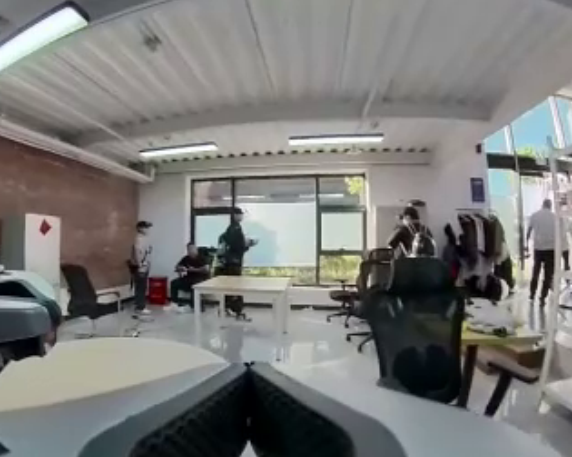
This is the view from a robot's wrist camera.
Can you tell if the point at (39, 38) is more than 10 ft away from the camera? (yes/no) Answer: no
farther from camera: the point at (269, 140) or the point at (142, 329)? Answer: the point at (269, 140)
what is distance of the point at (104, 182) to the camera
Measure in feet. Answer: 13.9 ft
Need the closer of the point at (113, 320) and the point at (189, 363) to the camera. Answer: the point at (189, 363)
Depth of the point at (462, 106) from the viewer in feet? Answer: 10.4 ft
What's the 3D distance the point at (189, 363) to the point at (104, 182) in feet? Answer: 14.8 ft
